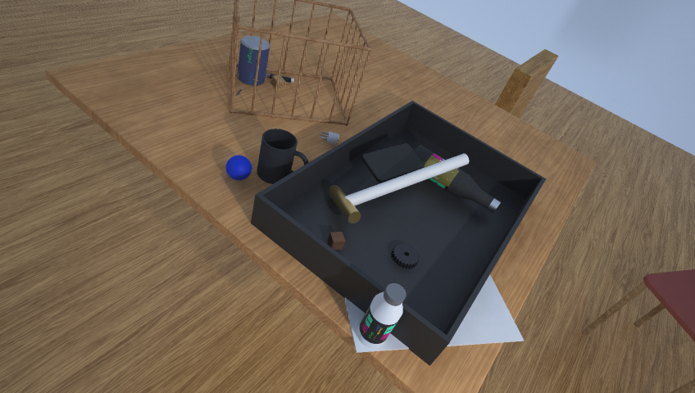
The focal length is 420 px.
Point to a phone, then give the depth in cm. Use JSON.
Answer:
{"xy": [392, 162], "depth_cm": 94.9}

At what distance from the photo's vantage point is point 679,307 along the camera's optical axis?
170.1 centimetres

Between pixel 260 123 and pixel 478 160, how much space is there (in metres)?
0.571

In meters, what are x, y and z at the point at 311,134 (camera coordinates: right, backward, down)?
(-0.091, -1.050, -0.154)

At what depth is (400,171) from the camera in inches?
37.15

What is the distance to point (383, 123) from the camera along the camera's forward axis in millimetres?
1050

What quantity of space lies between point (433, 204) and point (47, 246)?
1.567 metres

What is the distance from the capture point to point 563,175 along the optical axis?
123.4 cm

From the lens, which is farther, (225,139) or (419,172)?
(225,139)

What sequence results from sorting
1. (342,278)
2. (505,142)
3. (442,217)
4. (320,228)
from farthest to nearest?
(505,142) > (442,217) > (320,228) > (342,278)

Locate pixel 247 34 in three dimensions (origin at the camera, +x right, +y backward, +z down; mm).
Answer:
(-322, -1358, -520)

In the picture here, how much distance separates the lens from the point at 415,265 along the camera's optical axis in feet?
2.689

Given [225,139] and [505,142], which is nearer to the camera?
[225,139]

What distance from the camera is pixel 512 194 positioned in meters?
1.087

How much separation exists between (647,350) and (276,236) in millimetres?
2233

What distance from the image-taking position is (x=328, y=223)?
0.839m

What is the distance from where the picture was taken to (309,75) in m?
1.254

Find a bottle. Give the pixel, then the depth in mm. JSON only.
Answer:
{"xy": [456, 181], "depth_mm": 979}

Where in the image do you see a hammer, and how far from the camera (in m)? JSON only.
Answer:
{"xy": [390, 186], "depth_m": 0.866}

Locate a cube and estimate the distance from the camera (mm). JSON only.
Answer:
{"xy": [336, 240], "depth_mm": 781}

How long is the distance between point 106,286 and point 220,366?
1.800 ft
